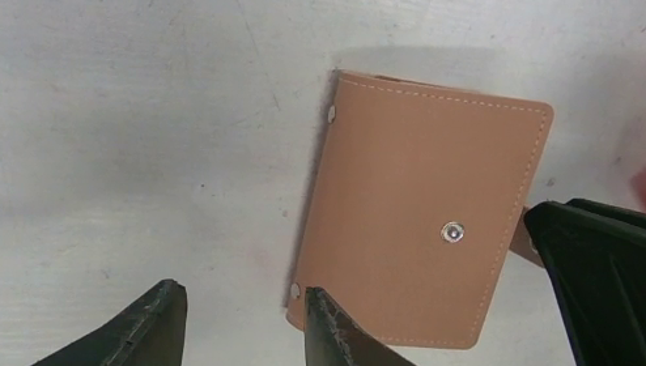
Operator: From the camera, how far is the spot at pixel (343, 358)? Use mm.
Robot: Roughly 90 millimetres.
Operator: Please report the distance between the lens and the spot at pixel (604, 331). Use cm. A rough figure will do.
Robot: Roughly 21 centimetres.
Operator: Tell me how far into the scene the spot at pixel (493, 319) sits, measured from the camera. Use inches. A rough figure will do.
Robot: Roughly 12 inches.
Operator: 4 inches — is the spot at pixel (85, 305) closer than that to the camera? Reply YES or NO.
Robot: NO.
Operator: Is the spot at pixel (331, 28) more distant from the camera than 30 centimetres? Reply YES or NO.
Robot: NO.
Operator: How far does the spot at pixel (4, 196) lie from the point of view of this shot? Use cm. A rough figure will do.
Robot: Roughly 17 centimetres.
